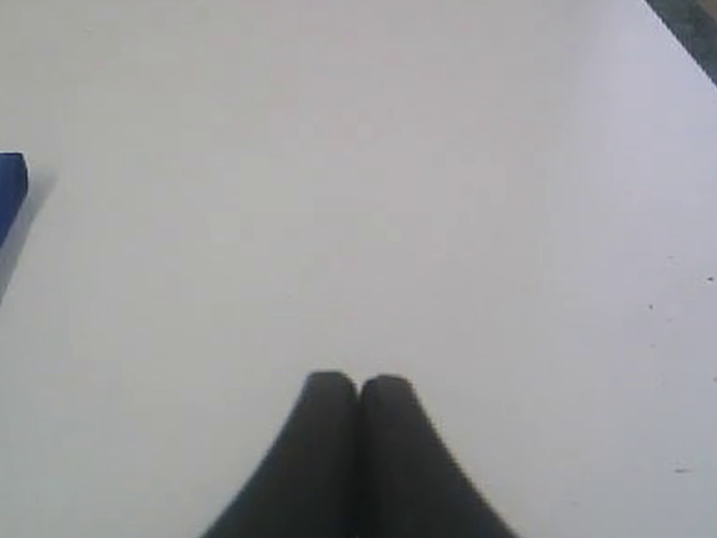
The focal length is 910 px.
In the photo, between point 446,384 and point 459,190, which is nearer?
point 446,384

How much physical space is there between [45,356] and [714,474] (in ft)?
0.860

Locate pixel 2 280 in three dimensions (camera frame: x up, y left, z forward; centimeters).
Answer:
(-0.5, 16.2, 41.6)

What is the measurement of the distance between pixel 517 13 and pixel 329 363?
38.7cm

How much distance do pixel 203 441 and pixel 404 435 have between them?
25.6 cm

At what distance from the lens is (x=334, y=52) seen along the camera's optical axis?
1.991ft

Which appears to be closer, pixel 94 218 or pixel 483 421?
pixel 483 421

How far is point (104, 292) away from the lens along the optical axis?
41.1 centimetres

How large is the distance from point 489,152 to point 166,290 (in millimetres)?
202

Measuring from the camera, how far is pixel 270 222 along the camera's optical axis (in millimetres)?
454

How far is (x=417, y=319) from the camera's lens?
1.303ft

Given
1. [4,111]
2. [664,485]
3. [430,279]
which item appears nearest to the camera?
[664,485]

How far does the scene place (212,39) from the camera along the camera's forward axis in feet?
2.041

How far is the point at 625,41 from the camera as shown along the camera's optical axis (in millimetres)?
623

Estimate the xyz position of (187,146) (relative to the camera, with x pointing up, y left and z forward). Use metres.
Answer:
(0.069, 0.097, 0.510)

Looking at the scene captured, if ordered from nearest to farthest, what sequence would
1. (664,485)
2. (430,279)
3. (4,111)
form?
(664,485) < (430,279) < (4,111)

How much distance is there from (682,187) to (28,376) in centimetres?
33.5

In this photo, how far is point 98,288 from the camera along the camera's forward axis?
41.3 centimetres

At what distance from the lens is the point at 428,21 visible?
2.128ft

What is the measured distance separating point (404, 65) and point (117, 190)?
0.218 meters

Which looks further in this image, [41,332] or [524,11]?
[524,11]

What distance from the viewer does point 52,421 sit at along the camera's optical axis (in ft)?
1.149

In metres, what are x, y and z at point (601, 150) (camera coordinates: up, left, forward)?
(0.067, -0.137, 0.511)
